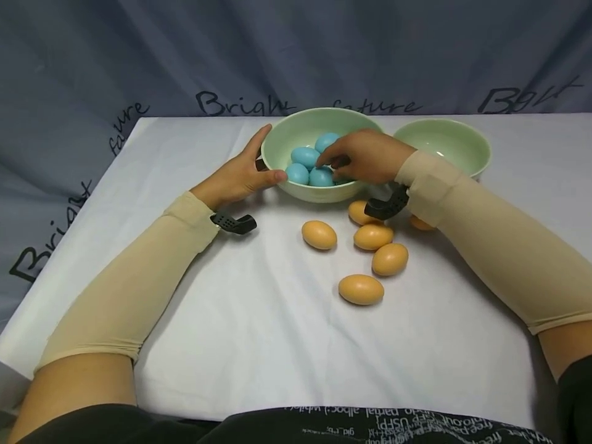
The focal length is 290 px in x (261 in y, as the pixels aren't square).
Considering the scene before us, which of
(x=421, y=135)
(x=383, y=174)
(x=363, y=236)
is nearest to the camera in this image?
(x=383, y=174)

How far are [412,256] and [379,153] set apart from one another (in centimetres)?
18.0

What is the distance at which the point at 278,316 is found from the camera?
1.292 ft

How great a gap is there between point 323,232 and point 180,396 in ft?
0.948

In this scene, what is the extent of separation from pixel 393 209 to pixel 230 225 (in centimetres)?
23.3

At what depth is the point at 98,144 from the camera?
57.0 centimetres

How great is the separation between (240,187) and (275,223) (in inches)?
3.46

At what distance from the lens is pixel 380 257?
39.9 cm

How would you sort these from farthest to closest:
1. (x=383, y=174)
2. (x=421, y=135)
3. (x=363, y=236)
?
(x=421, y=135)
(x=363, y=236)
(x=383, y=174)

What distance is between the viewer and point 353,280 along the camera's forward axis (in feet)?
1.255

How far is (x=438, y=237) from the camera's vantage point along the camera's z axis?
43.9 cm

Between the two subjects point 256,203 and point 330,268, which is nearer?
point 330,268

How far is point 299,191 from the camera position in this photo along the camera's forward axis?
1.527 ft

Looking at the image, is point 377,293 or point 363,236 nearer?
point 377,293

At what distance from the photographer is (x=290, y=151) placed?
52.8cm

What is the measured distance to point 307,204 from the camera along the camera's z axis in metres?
0.499

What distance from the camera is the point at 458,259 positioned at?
16.34 inches

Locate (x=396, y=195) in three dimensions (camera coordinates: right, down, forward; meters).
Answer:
(0.129, -0.038, 0.374)

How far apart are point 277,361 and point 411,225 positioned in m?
0.287

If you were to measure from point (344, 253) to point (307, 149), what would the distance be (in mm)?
227

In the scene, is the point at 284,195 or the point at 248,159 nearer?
the point at 248,159

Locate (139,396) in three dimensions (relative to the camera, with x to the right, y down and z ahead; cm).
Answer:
(-18.9, 23.4, 35.9)

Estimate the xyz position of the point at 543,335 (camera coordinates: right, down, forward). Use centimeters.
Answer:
(27.5, 14.0, 31.7)
